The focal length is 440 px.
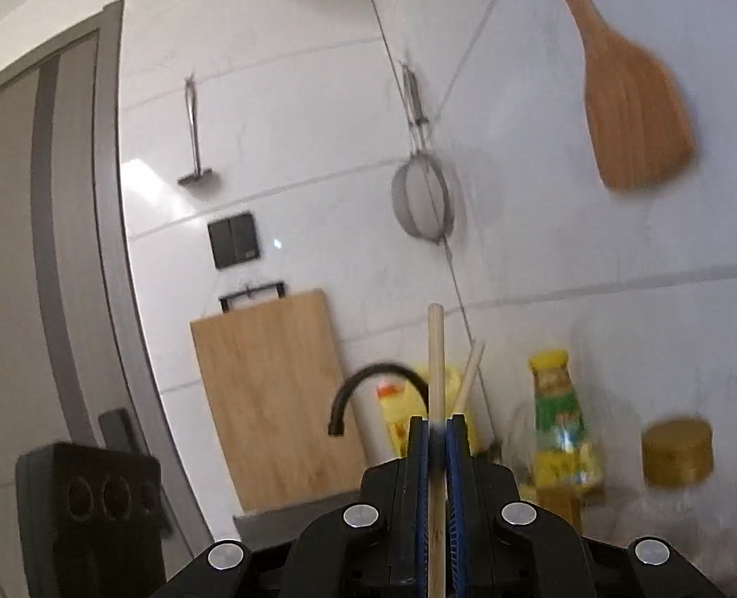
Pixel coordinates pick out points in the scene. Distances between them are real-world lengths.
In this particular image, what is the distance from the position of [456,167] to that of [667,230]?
0.413m

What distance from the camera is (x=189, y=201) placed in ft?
2.551

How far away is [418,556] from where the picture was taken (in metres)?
0.070

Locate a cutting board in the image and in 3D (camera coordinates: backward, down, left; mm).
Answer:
[274, 397], at (-739, 170, 168)

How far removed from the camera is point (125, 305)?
2.525 feet

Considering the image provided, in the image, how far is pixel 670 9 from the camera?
0.520 feet

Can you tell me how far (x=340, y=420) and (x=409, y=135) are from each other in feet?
1.789

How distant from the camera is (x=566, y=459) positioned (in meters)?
0.339

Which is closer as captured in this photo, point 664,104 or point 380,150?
point 664,104

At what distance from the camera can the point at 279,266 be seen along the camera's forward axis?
0.777m

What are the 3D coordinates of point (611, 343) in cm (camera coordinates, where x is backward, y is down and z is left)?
(-32.4, 3.6, -20.2)

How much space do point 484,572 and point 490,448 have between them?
2.361ft

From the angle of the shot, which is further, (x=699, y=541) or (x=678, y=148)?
(x=678, y=148)

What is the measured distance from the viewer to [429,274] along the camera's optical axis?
2.587ft

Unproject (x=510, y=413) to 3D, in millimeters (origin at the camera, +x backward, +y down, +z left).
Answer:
(-640, 180, -220)

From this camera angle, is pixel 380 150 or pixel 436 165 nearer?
pixel 436 165

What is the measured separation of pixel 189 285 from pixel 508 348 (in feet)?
1.870

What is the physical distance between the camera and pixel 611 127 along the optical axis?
0.800 ft
